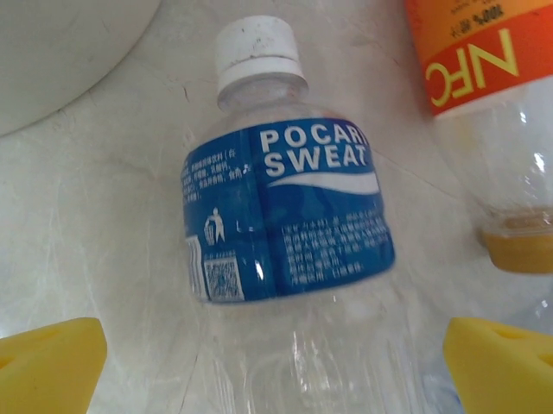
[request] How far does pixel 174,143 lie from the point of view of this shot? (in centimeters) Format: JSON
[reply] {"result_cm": 14.4}
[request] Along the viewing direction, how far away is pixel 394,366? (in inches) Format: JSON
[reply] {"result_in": 5.9}
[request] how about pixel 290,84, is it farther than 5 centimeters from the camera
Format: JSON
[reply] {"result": true}
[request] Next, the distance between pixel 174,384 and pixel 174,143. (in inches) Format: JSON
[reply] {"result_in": 3.9}
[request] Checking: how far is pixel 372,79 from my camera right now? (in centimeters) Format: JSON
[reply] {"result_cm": 16.4}
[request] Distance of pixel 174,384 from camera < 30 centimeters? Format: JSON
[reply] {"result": true}
